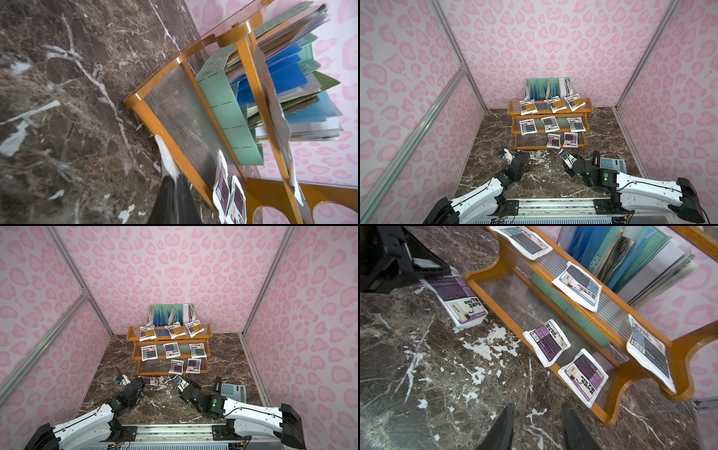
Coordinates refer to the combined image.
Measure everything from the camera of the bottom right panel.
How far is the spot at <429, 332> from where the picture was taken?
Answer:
0.263 meters, roughly.
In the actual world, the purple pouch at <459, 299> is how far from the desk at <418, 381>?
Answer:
~0.150 meters
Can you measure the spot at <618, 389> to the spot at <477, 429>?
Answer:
That's roughly 0.333 meters.
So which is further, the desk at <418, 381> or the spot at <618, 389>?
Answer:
Farther: the spot at <618, 389>
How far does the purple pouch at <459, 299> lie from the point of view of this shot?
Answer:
Depth: 0.219 meters.
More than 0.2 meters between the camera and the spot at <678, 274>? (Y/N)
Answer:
Y
